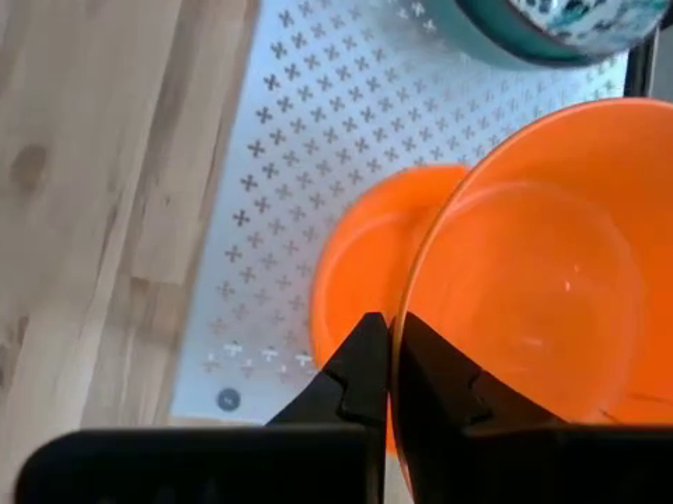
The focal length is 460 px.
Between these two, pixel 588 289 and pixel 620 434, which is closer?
pixel 620 434

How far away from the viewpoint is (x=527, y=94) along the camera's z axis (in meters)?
0.253

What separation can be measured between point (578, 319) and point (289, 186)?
0.423 feet

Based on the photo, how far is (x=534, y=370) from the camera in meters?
0.143

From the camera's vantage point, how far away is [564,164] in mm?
130

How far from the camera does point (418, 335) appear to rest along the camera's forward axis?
0.090 m

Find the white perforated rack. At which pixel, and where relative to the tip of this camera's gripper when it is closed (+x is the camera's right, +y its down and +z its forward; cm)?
(299, 154), offset (-3.0, -6.4, 10.2)

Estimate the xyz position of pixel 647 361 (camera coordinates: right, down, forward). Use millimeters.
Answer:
(102, 36, 146)

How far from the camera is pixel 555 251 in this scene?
0.466 feet

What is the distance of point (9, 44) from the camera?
11.80 inches

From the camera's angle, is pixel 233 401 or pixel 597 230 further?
pixel 233 401

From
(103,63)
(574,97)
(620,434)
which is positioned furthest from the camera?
(103,63)

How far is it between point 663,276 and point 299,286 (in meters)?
0.138

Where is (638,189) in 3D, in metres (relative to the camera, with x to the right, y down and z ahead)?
(0.090, -0.019, 0.133)

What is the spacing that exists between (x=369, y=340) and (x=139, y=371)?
0.275 m

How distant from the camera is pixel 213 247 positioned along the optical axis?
0.651 ft

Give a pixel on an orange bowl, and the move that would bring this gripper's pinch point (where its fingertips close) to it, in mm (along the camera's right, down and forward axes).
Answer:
(564, 280), offset (59, -10, 34)

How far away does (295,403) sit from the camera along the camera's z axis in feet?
0.210

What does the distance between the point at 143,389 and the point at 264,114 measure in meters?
0.214
